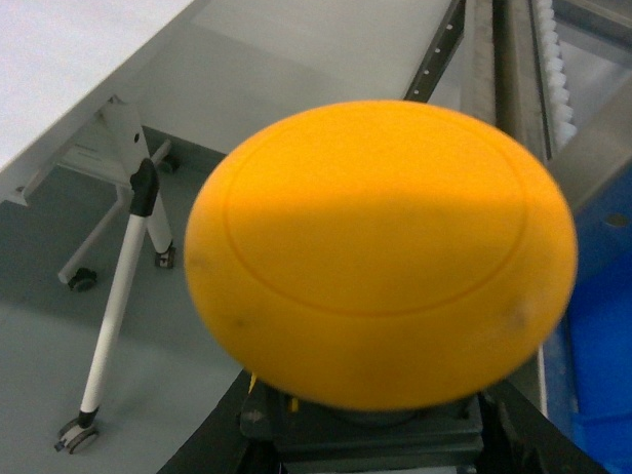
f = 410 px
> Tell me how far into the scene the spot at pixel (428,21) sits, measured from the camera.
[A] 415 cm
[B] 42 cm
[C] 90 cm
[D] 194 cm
[C] 90 cm
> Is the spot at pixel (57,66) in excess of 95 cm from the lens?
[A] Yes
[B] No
[B] No
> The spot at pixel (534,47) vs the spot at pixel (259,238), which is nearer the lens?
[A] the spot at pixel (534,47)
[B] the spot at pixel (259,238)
[B] the spot at pixel (259,238)
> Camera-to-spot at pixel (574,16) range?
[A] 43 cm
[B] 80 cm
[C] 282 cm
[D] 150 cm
[B] 80 cm
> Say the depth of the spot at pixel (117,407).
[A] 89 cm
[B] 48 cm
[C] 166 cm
[A] 89 cm
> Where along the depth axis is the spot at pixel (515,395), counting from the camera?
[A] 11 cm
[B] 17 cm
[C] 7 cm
[C] 7 cm
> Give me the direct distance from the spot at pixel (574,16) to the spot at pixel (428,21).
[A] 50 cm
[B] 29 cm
[B] 29 cm
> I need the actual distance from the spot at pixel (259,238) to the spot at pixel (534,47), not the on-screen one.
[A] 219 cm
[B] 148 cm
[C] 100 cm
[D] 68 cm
[D] 68 cm
